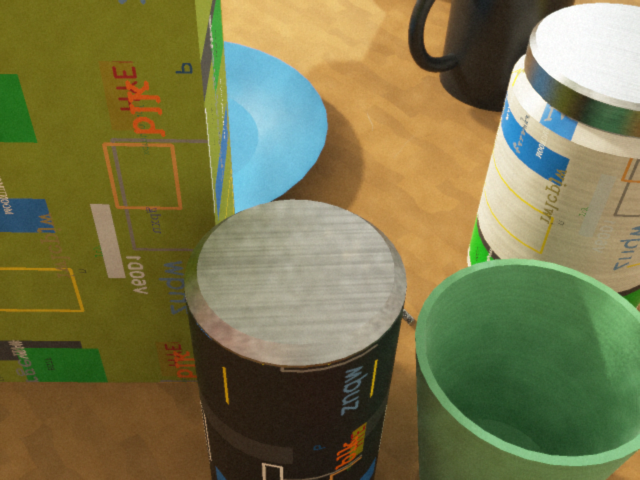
Estimate how far from the lens the can at column 294, row 340 is.
(A) 7.8 in (B) 5.1 in
A
what depth is the spot at pixel column 494, row 28 at
(A) 17.8 in (B) 6.6 in (C) 10.8 in (D) 29.2 in
A
camera to the spot at pixel column 227, row 418 distance pls
(A) 3.9 in (B) 5.9 in (C) 9.0 in (D) 13.6 in
C
